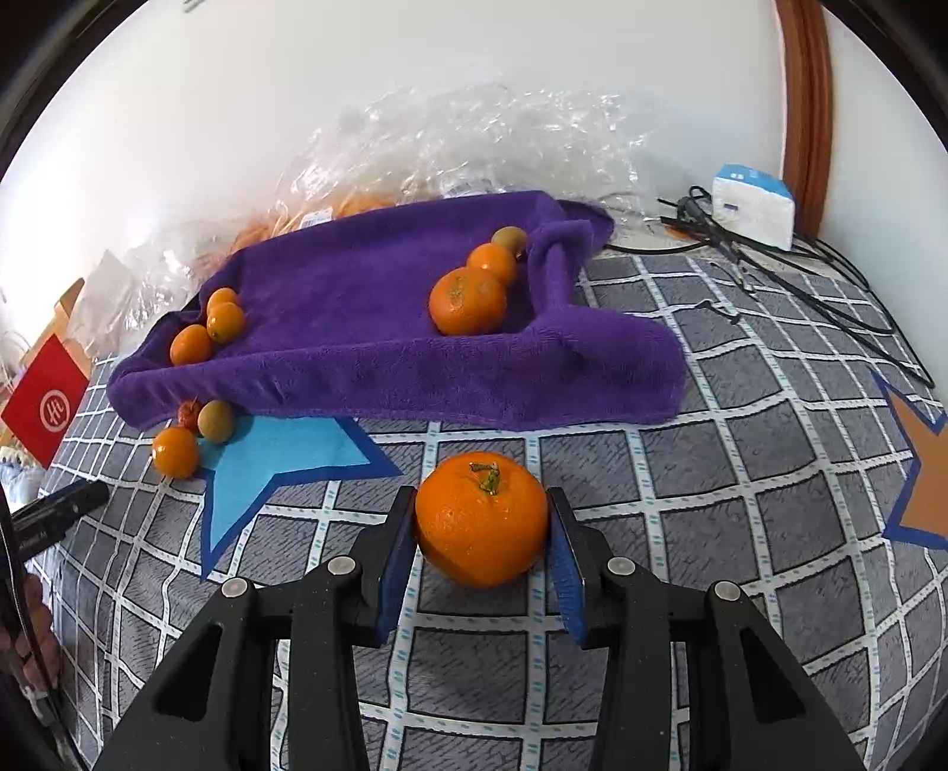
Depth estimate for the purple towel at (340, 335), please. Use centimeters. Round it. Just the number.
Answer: 21
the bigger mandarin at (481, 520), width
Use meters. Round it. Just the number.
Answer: 0.04
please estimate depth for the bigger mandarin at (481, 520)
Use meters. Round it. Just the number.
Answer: 0.09
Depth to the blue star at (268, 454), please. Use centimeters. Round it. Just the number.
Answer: 17
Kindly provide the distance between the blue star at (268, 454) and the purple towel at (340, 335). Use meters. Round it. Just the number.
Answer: 0.09
